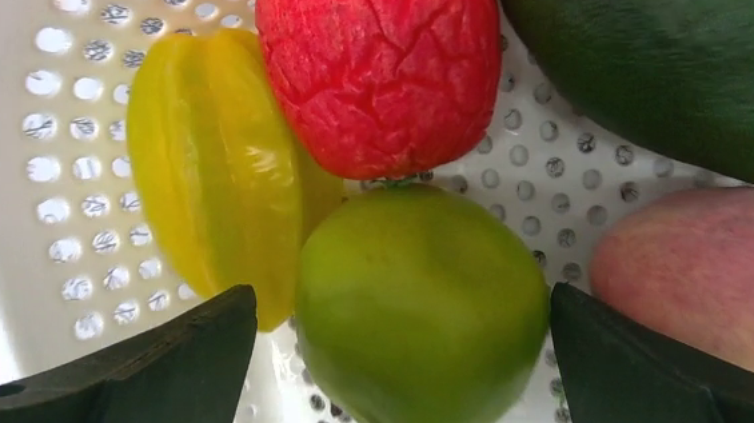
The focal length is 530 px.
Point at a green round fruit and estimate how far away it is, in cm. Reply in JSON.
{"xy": [423, 308], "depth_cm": 12.1}
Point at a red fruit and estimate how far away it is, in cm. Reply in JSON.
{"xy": [378, 12], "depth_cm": 11.1}
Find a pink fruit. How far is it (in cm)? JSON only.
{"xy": [722, 268], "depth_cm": 10.9}
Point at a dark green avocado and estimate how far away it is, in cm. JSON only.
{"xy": [678, 22], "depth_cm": 10.3}
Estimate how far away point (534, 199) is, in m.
0.17
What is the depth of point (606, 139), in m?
0.16
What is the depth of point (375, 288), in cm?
12.5
